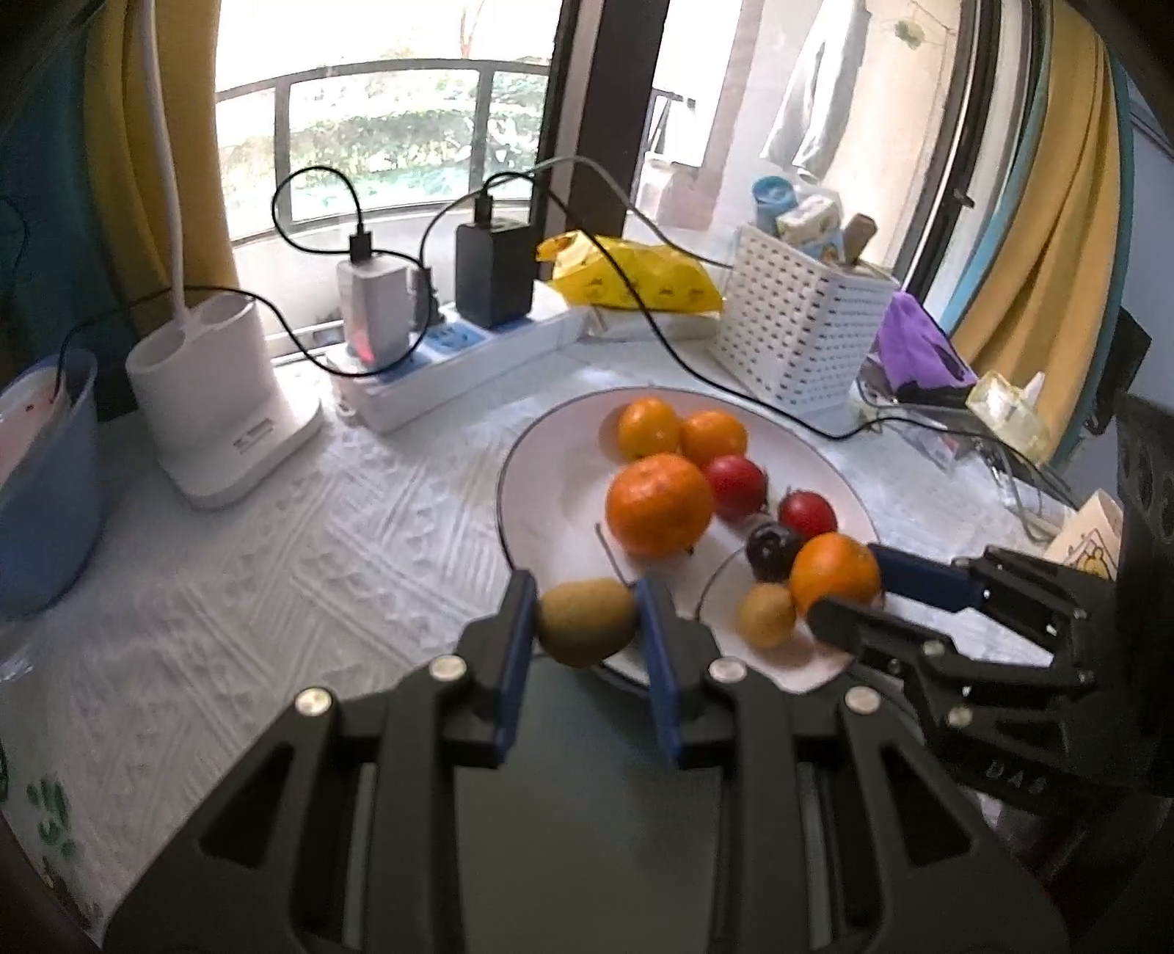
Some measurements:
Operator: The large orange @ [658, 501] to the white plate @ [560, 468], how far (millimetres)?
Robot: 59 millimetres.
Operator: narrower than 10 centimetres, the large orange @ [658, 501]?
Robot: Yep.
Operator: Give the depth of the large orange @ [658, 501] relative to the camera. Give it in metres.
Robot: 0.166 metres.
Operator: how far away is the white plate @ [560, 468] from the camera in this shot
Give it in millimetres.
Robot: 209 millimetres.
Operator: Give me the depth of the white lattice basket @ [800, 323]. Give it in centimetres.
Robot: 25.2 centimetres.
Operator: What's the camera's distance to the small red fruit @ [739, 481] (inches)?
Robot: 7.7 inches.
